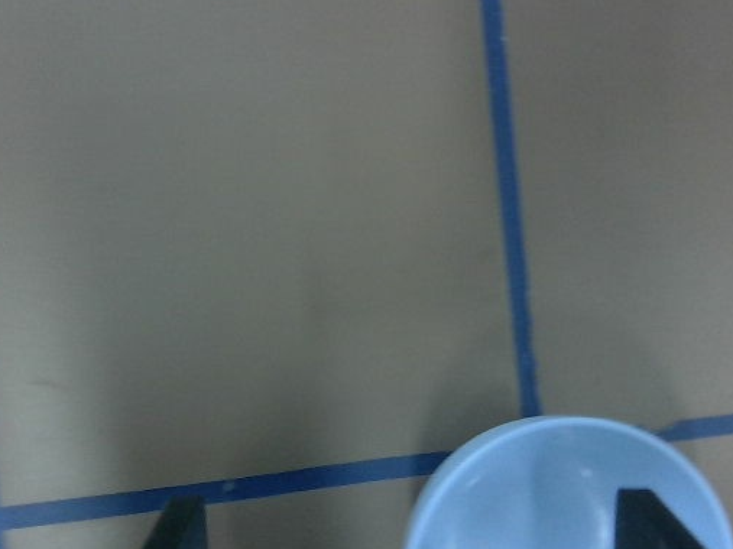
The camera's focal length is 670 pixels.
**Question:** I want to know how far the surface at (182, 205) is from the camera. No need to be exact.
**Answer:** The photo places the surface at (182, 205) at a depth of 0.29 m.

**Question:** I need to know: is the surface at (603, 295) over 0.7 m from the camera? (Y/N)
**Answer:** N

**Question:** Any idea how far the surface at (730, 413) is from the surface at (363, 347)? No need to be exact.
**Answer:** The surface at (363, 347) lies at a distance from the surface at (730, 413) of about 0.18 m.

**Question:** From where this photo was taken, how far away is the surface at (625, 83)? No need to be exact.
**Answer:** Judging by eye, the surface at (625, 83) is 0.31 m from the camera.

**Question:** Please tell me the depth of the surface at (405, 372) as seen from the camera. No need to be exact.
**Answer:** Along the camera's viewing axis, the surface at (405, 372) is 0.30 m out.

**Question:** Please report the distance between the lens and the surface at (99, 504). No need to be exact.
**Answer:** The z-distance from the camera to the surface at (99, 504) is 0.29 m.

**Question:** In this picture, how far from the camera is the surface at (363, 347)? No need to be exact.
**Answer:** The camera is separated from the surface at (363, 347) by 0.30 m.

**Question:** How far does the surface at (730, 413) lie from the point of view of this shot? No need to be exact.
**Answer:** In camera coordinates, the surface at (730, 413) has a depth of 0.33 m.

